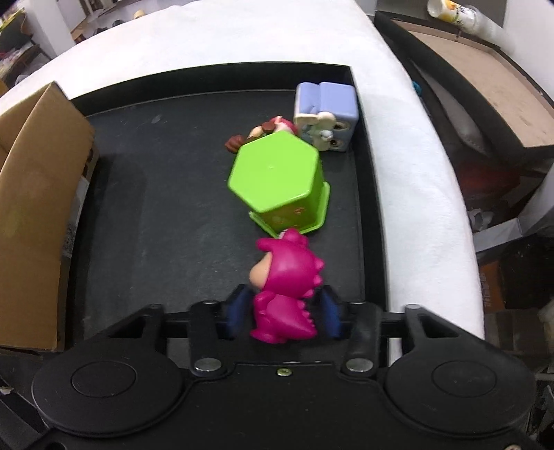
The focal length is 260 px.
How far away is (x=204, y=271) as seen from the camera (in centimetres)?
16.8

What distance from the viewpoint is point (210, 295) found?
0.162 m

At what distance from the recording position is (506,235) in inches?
14.25

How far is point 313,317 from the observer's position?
15.2cm

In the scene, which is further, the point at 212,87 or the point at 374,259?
the point at 212,87

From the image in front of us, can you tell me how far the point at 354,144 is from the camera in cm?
19.4

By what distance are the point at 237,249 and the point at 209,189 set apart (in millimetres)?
53

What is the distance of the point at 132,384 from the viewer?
44mm

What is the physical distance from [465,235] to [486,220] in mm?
452

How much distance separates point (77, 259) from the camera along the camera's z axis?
6.67 inches

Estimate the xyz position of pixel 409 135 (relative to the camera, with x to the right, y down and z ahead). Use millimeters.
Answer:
(113, -85, 204)

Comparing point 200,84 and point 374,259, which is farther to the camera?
point 200,84

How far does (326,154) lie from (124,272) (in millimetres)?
184

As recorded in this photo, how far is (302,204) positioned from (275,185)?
0.017m

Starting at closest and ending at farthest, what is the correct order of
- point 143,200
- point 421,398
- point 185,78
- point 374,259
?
1. point 421,398
2. point 374,259
3. point 143,200
4. point 185,78

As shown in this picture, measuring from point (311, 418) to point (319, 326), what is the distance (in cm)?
11.6

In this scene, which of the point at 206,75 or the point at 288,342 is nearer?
the point at 288,342

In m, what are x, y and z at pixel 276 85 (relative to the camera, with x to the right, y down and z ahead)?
(-0.007, -0.139, 0.222)

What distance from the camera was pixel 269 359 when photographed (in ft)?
0.486

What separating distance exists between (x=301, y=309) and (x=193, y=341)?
64 millimetres

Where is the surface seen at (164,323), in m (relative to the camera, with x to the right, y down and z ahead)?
(-0.043, 0.034, 0.082)

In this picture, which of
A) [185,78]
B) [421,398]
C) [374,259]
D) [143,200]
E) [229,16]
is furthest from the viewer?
[229,16]

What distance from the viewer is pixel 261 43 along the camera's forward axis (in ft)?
0.872
